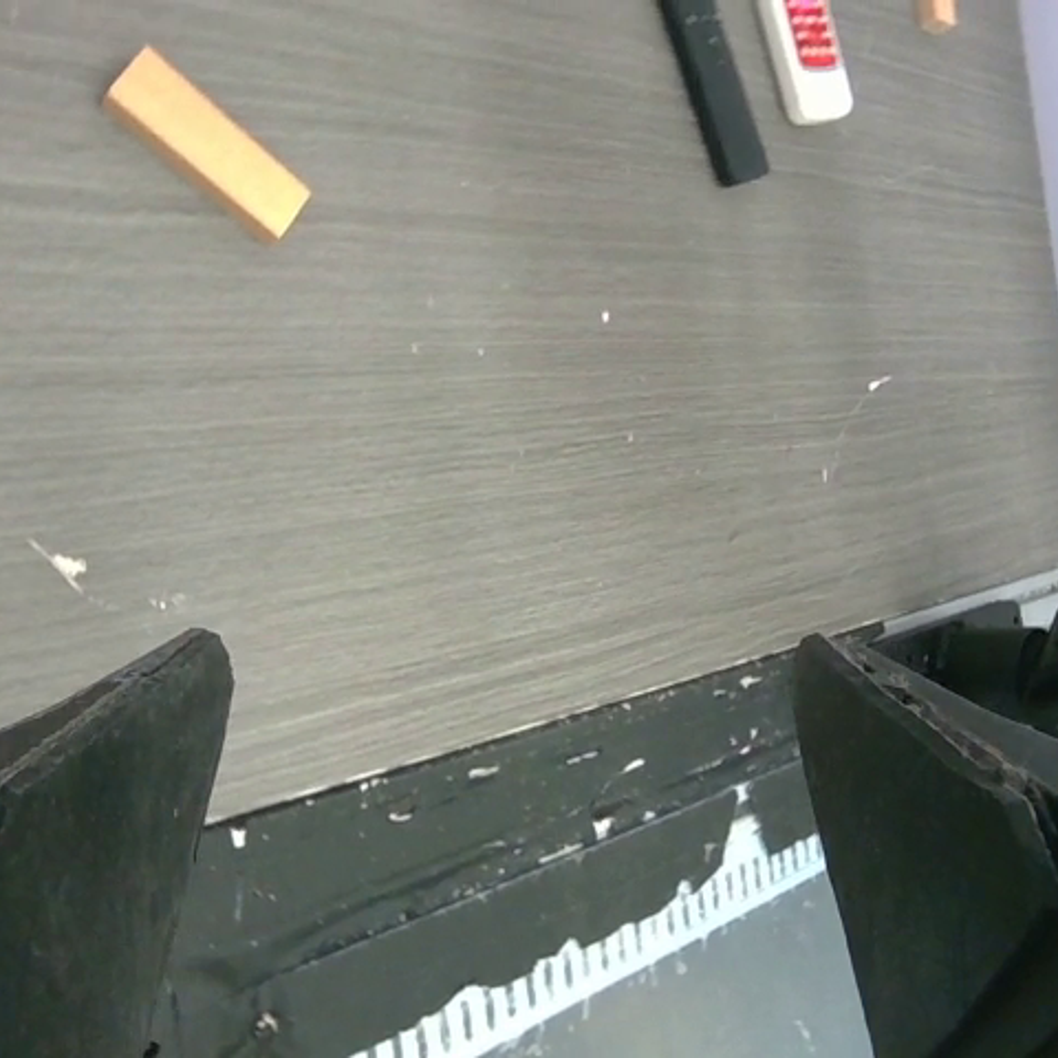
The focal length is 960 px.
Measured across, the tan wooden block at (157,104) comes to 3 cm.
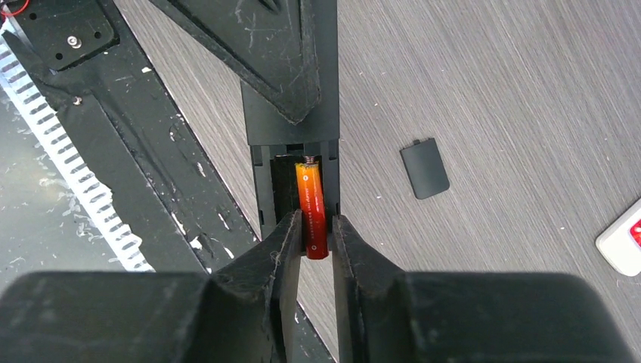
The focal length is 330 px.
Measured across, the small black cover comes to 4 cm.
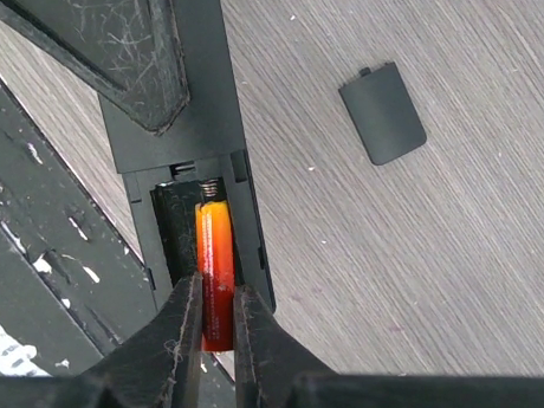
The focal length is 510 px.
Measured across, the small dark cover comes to 4 cm.
